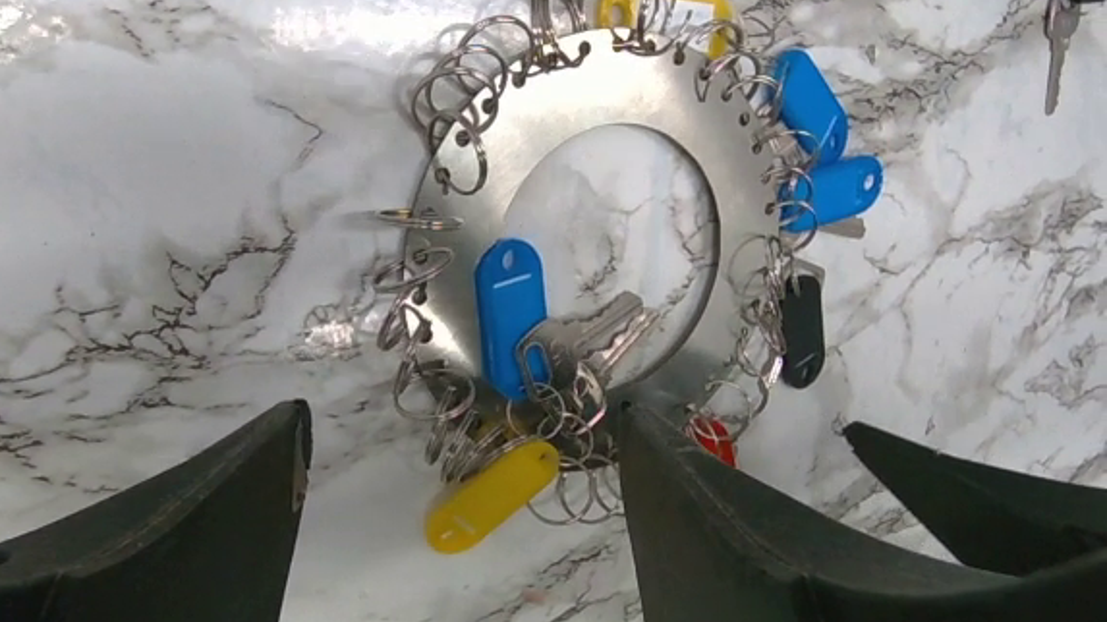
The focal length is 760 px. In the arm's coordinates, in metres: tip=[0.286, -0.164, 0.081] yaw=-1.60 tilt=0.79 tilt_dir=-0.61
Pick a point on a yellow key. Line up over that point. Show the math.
Yellow key: at (516, 478)
Going straight down, the gripper lands at: (352, 341)
Gap right in the picture ~ 0.046 m
Gap up in the picture ~ -0.047 m
Picture right, in the arm's axes = (cos(yaw), sin(yaw)) = (cos(-1.60), sin(-1.60)) = (-0.029, -1.000)
Picture up, in the arm's axes = (-sin(yaw), cos(yaw)) = (1.000, -0.029)
Move = gap right * picture right + gap up * picture up = 0.046 * (-0.029, -1.000) + (-0.047) * (1.000, -0.029) = (-0.048, -0.045) m
Goal = tip + move = (0.286, -0.164) + (-0.048, -0.045) = (0.238, -0.209) m
Length of the move = sqrt((-0.048)**2 + (-0.045)**2) = 0.066 m
Lined up to begin with (within 0.02 m)? 0.066 >= 0.02, so no
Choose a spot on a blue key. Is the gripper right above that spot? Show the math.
Blue key: at (512, 306)
Going straight down, the gripper lands at: (352, 341)
Gap right in the picture ~ 0.048 m
Gap up in the picture ~ 0.006 m
Picture right, in the arm's axes = (cos(yaw), sin(yaw)) = (cos(-1.60), sin(-1.60)) = (-0.029, -1.000)
Picture up, in the arm's axes = (-sin(yaw), cos(yaw)) = (1.000, -0.029)
Move = gap right * picture right + gap up * picture up = 0.048 * (-0.029, -1.000) + 0.006 * (1.000, -0.029) = (0.005, -0.048) m
Goal = tip + move = (0.286, -0.164) + (0.005, -0.048) = (0.291, -0.212) m
Length of the move = sqrt(0.005**2 + (-0.048)**2) = 0.048 m
Lined up (within 0.02 m)? 0.048 >= 0.02, so no
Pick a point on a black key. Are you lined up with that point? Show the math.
Black key: at (804, 304)
Going straight down, the gripper lands at: (352, 341)
Gap right in the picture ~ 0.176 m
Gap up in the picture ~ -0.008 m (as if seen from straight overhead; perspective puts the point's pixel above the landing spot)
Picture right, in the arm's axes = (cos(yaw), sin(yaw)) = (cos(-1.60), sin(-1.60)) = (-0.029, -1.000)
Picture up, in the arm's axes = (-sin(yaw), cos(yaw)) = (1.000, -0.029)
Move = gap right * picture right + gap up * picture up = 0.176 * (-0.029, -1.000) + (-0.008) * (1.000, -0.029) = (-0.013, -0.176) m
Goal = tip + move = (0.286, -0.164) + (-0.013, -0.176) = (0.273, -0.340) m
Length of the move = sqrt((-0.013)**2 + (-0.176)**2) = 0.176 m
Lined up (within 0.02 m)? 0.176 >= 0.02, so no
